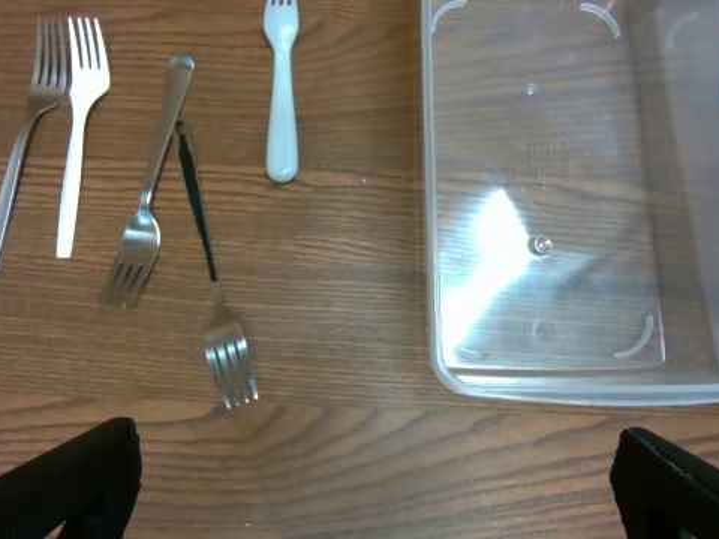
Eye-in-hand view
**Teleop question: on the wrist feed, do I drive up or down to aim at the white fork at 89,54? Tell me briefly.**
Go up to aim at the white fork at 89,54.

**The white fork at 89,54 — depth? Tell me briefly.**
I'd say 35.0 cm.

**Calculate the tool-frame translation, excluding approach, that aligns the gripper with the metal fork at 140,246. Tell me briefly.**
Move the gripper 15.9 cm left and 5.5 cm down.

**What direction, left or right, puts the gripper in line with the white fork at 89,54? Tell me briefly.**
Pretty sure it's left.

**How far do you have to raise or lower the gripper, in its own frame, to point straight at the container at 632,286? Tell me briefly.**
Move the gripper 8.4 cm down.

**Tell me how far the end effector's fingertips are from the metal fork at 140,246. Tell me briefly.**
It measures 28.1 cm.

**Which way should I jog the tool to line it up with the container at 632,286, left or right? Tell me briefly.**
Right for the container at 632,286.

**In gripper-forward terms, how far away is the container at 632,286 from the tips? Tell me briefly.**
Close to 22.4 cm.

